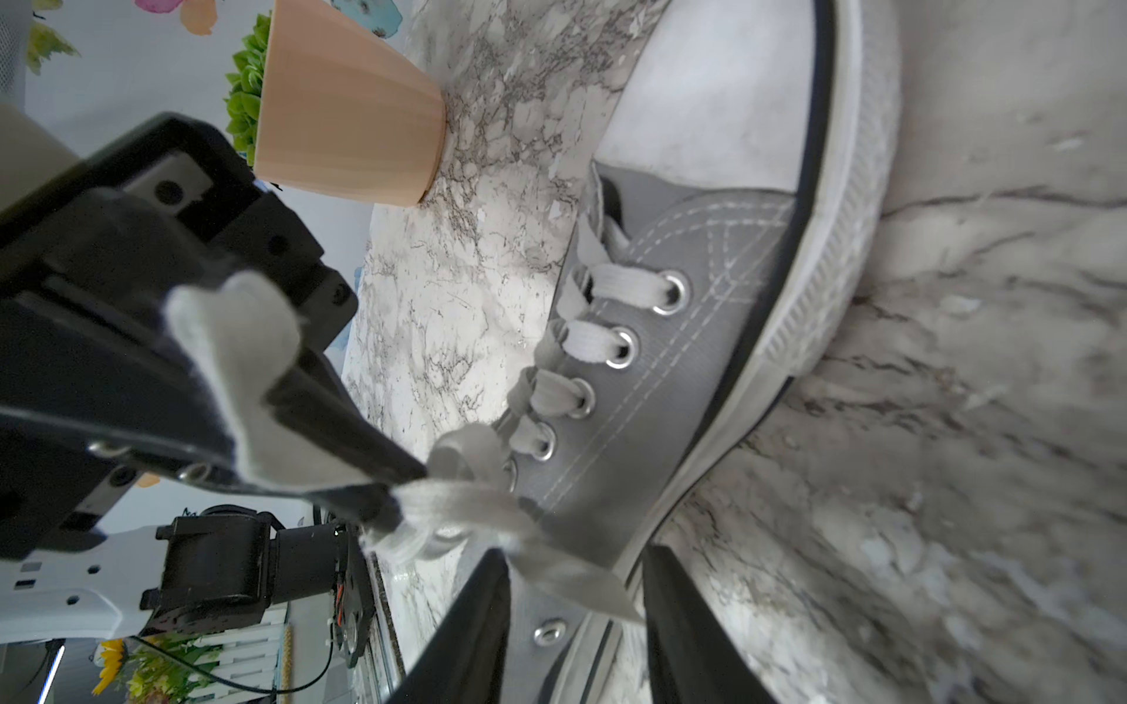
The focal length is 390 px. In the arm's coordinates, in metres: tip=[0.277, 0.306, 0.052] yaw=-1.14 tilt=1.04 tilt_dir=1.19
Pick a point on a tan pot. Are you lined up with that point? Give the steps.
Tan pot: pixel (354, 111)
Where the gripper would land if lowered straight down: (603, 565)
Gap right in the image ≈ -0.212 m
Gap up in the image ≈ 0.250 m
Image right, in the arm's axes = (cos(yaw), sin(yaw)) = (cos(-1.14), sin(-1.14)) = (0.418, -0.909)
Image up, in the arm's axes = (-sin(yaw), cos(yaw)) = (0.909, 0.418)
Move = gap right × image right + gap up × image up = -0.212 × (0.418, -0.909) + 0.250 × (0.909, 0.418) = (0.139, 0.297) m
New position = tip + move = (0.277, 0.306) + (0.139, 0.297) = (0.416, 0.603) m
Length of the move = √(0.139² + 0.297²) = 0.328 m
Lined up (within 0.02 m)? 0.328 ≥ 0.02, so no
